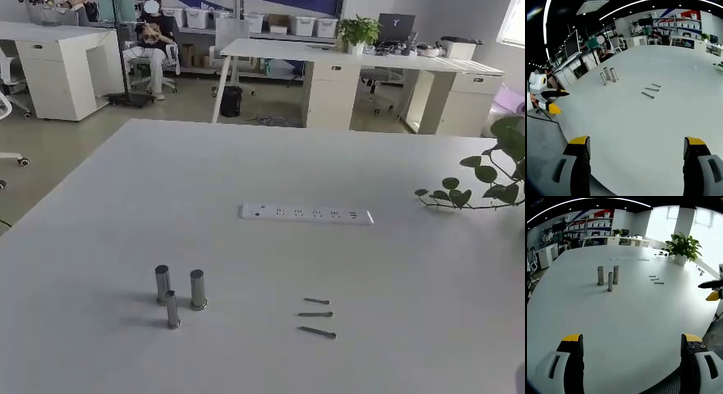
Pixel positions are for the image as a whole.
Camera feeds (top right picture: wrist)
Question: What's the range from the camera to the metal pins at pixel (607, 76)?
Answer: Roughly 41.4 cm from the viewpoint.

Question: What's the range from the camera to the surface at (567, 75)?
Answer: Roughly 168.1 cm from the viewpoint.

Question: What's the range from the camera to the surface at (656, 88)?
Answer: Roughly 28.5 cm from the viewpoint.

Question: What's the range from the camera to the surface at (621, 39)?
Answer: Roughly 311.7 cm from the viewpoint.

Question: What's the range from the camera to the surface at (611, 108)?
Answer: Roughly 27.1 cm from the viewpoint.

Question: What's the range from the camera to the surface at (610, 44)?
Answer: Roughly 218.2 cm from the viewpoint.

